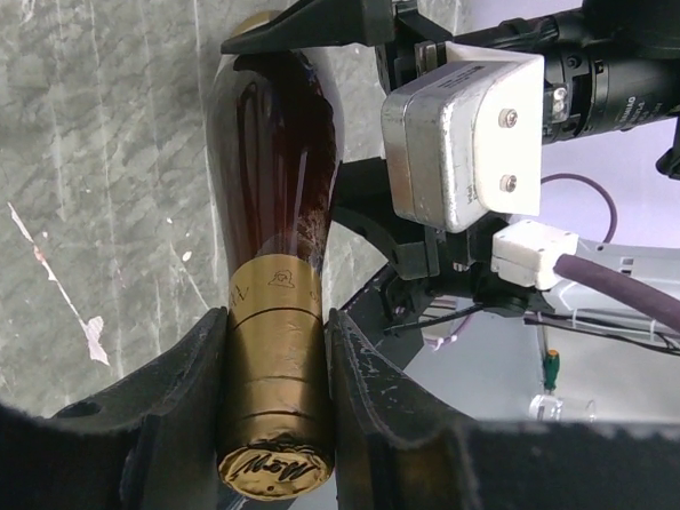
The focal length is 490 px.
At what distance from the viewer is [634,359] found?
1.047 meters

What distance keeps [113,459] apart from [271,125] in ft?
0.537

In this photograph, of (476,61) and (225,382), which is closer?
(225,382)

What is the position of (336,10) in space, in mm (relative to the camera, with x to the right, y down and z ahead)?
(-2, -94, 191)

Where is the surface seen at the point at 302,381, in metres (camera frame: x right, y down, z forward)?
(-0.009, 0.029, 0.113)

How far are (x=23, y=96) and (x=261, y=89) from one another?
0.483ft

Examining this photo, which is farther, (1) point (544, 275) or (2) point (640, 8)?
(2) point (640, 8)

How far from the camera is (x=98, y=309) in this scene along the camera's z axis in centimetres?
30.0

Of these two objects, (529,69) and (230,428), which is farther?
(529,69)

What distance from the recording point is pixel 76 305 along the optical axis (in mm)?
289

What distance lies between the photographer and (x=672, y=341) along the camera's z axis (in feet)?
2.452

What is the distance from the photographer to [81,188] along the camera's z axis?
287 millimetres

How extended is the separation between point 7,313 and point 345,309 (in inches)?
11.81

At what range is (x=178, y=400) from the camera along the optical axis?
0.251ft

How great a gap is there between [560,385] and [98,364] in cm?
99.3

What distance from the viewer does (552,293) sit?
46.6cm

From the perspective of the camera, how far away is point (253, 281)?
137 millimetres
